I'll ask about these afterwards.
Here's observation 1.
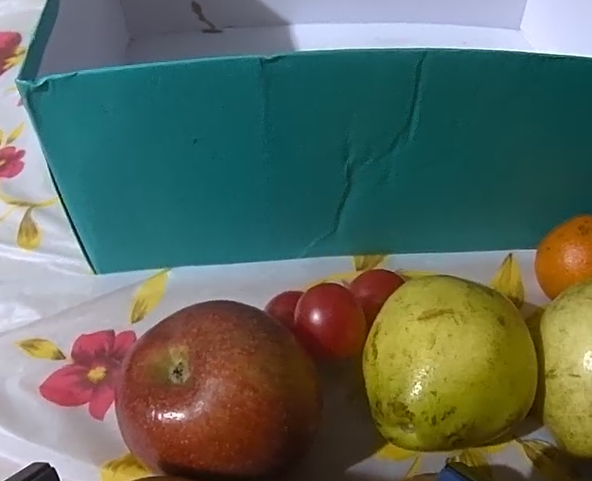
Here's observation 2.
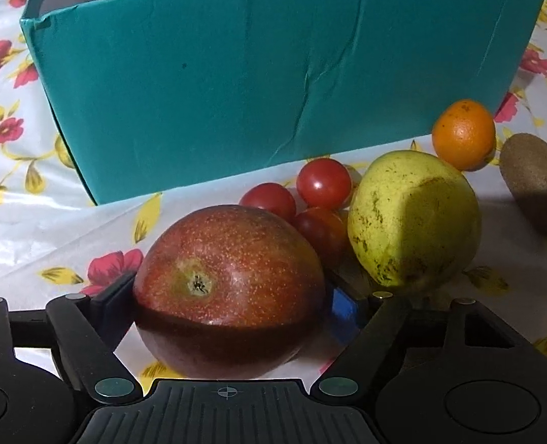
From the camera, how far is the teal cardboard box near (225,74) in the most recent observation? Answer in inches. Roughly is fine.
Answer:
5 inches
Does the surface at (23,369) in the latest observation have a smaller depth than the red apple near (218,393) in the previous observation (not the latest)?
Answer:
Yes
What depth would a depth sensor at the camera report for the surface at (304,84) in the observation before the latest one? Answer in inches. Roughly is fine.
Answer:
7 inches
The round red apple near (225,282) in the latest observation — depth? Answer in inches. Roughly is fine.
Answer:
4 inches
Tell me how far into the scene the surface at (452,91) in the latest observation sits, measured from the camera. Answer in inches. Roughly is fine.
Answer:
8 inches
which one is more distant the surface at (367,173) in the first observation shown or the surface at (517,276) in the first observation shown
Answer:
The surface at (517,276) in the first observation shown
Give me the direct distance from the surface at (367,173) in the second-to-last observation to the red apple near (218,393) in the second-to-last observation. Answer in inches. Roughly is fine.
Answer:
4 inches
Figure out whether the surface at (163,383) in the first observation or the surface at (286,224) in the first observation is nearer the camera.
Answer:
The surface at (163,383) in the first observation
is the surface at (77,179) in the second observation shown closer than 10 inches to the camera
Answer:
Yes
